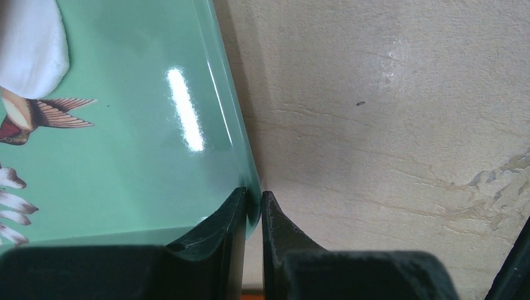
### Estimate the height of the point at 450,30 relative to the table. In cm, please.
0.0

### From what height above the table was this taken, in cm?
12.7

